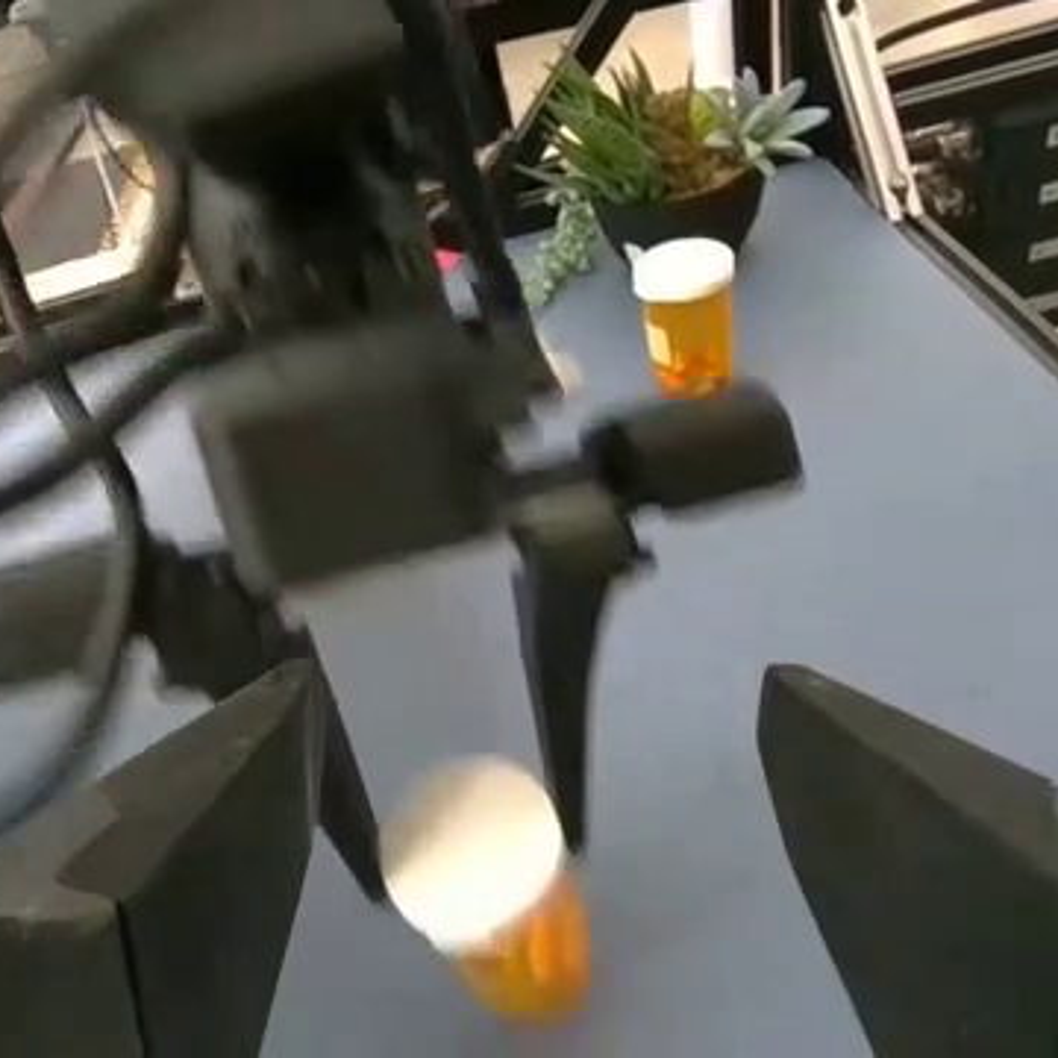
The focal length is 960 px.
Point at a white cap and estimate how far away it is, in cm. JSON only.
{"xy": [471, 839], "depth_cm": 22.8}
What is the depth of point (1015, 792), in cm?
7.3
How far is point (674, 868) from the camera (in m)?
0.29
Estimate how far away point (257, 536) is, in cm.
16.5
